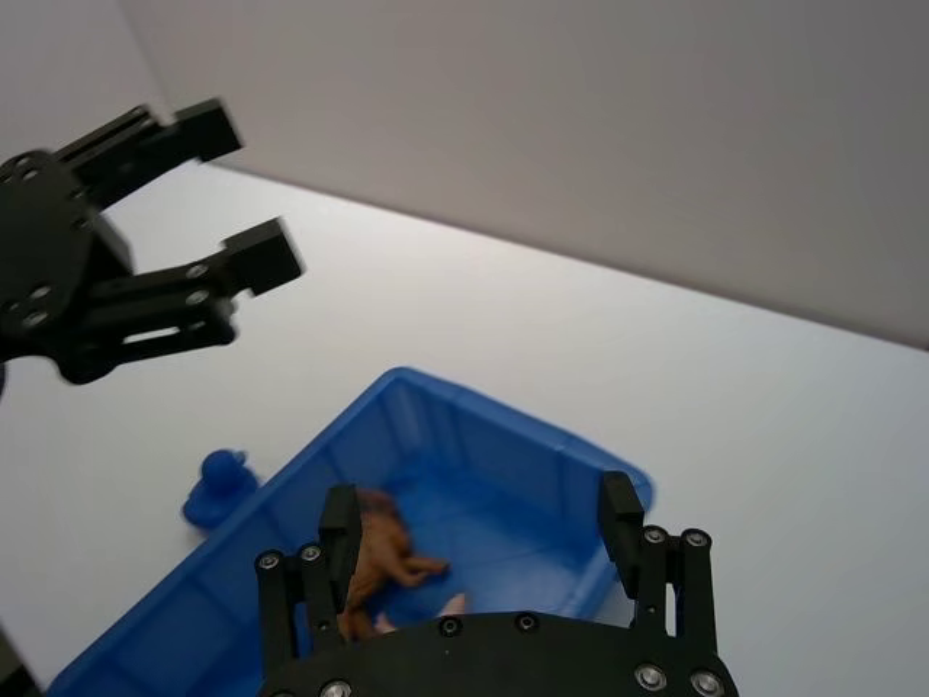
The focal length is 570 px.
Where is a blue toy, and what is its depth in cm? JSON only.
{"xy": [227, 482], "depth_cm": 37.3}
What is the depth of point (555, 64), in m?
0.458
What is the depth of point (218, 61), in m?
0.730
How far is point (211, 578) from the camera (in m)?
0.294
